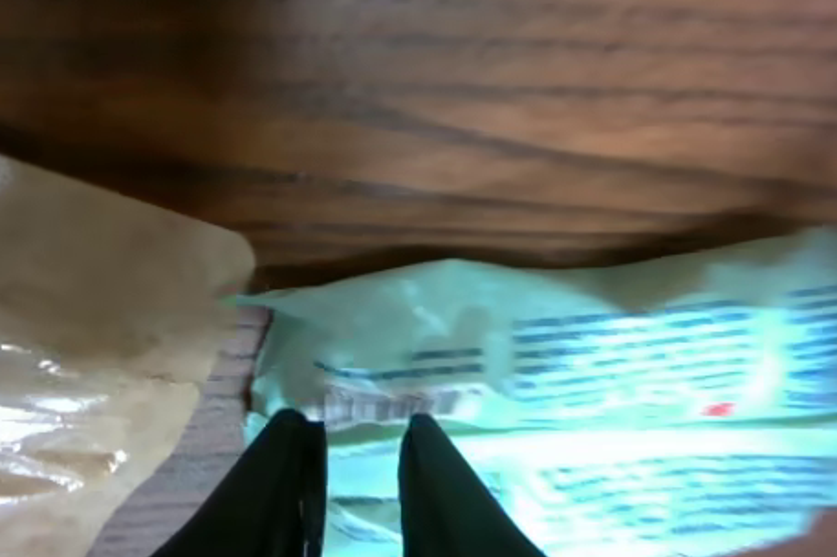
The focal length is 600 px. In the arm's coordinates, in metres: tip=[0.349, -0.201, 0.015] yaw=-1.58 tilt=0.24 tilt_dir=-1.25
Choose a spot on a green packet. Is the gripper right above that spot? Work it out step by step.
Green packet: at (762, 332)
Where the gripper would land: (342, 419)
Gap right in the image: about 0.073 m
Gap up in the image: about 0.013 m
Image right, in the arm's axes = (cos(yaw), sin(yaw)) = (cos(-1.58), sin(-1.58)) = (-0.009, -1.000)
Image up, in the arm's axes = (-sin(yaw), cos(yaw)) = (1.000, -0.009)
Move = gap right * image right + gap up * image up = 0.073 * (-0.009, -1.000) + 0.013 * (1.000, -0.009) = (0.012, -0.073) m
New position = tip + move = (0.349, -0.201) + (0.012, -0.073) = (0.361, -0.274) m
Length of the move = sqrt(0.012^2 + (-0.073)^2) = 0.074 m
Lined up (within 0.02 m)? 0.074 >= 0.02, so no
